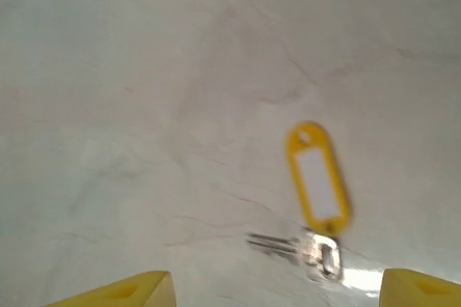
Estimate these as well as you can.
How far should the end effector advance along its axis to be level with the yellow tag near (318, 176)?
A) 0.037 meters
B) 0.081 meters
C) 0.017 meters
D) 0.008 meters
B)
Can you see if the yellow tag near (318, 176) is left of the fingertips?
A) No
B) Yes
A)
